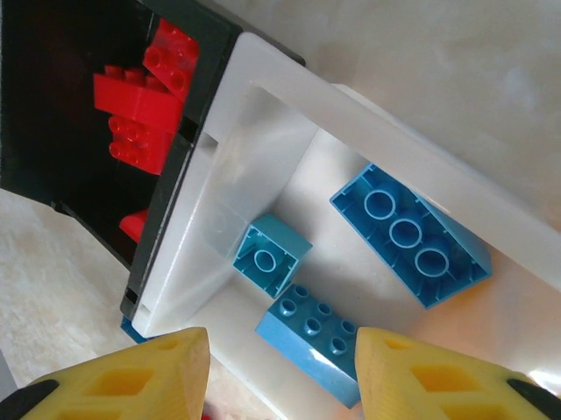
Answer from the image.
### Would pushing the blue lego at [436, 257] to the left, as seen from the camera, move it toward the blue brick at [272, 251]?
yes

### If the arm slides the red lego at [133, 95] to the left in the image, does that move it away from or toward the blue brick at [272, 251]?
away from

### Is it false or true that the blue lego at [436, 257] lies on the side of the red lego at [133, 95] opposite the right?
false

